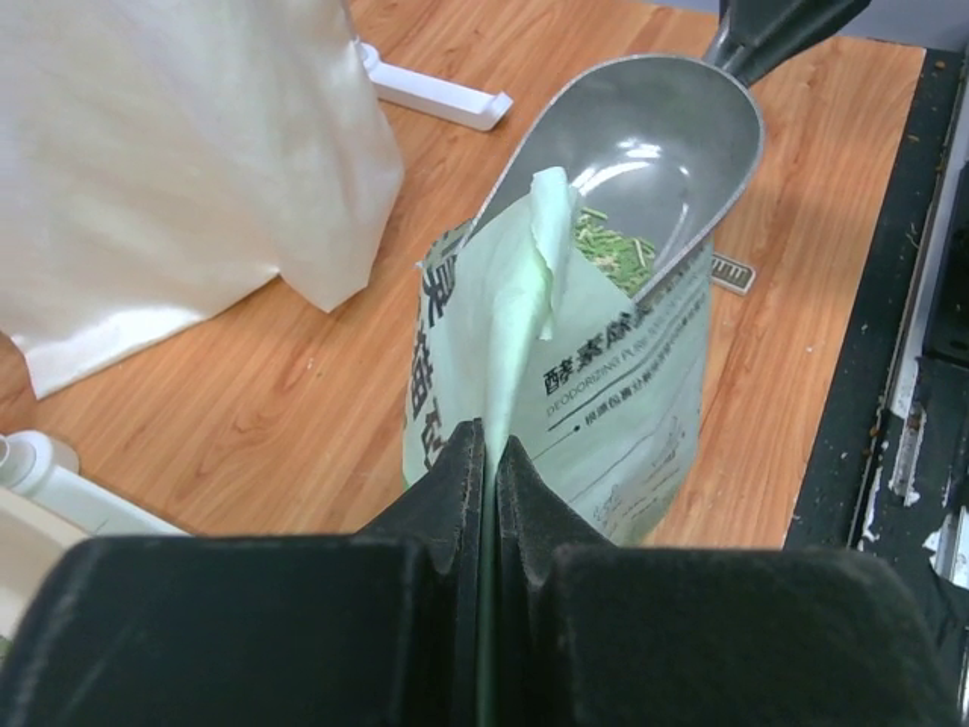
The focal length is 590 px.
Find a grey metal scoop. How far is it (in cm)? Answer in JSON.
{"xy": [654, 135], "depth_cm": 23.2}
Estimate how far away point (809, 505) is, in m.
0.38
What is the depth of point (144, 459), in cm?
43.4
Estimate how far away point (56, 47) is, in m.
0.31
